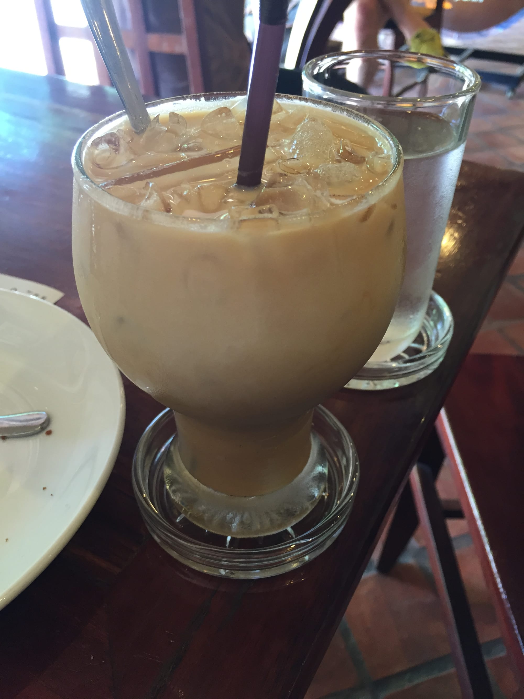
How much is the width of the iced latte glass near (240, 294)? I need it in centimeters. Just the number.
9
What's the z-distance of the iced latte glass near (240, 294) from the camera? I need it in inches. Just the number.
9
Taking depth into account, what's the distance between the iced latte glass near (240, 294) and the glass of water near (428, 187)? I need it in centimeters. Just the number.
14
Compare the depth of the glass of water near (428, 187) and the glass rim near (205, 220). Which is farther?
glass of water
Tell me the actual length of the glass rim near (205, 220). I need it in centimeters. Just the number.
9
